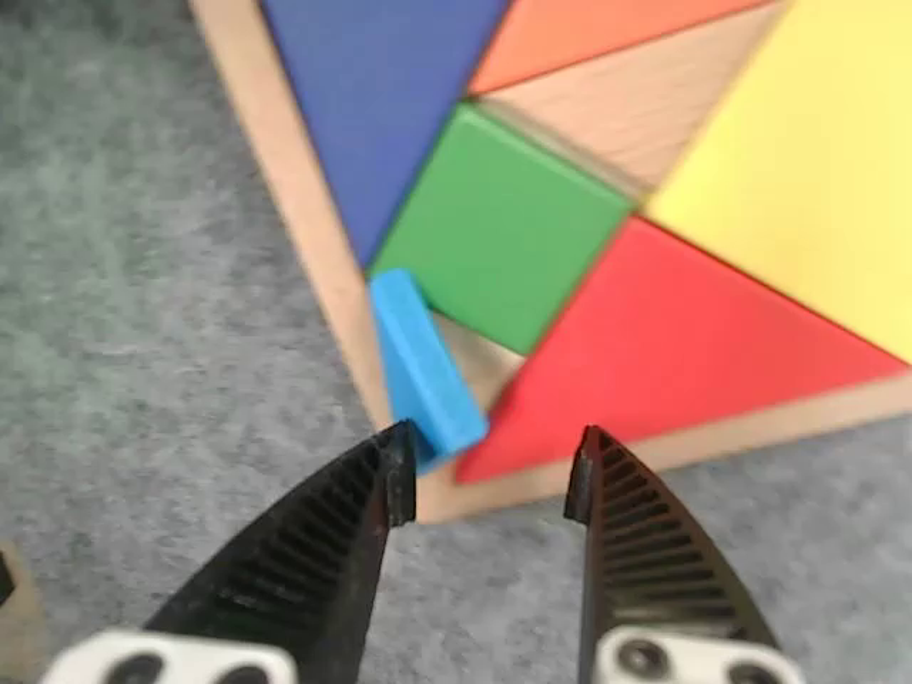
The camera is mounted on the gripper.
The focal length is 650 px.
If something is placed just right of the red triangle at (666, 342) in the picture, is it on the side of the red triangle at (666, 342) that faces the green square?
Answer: no
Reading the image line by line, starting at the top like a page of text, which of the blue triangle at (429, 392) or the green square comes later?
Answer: the blue triangle
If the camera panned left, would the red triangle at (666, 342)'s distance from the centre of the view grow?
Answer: yes
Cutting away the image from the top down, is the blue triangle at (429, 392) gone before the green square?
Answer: no
